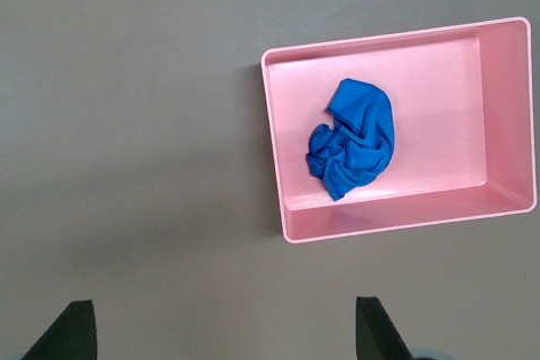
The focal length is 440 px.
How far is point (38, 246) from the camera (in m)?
0.66
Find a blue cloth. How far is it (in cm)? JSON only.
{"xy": [347, 156], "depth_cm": 60.0}
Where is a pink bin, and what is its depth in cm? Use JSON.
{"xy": [456, 81], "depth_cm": 62.2}
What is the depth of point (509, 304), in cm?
67.5
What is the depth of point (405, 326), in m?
0.68
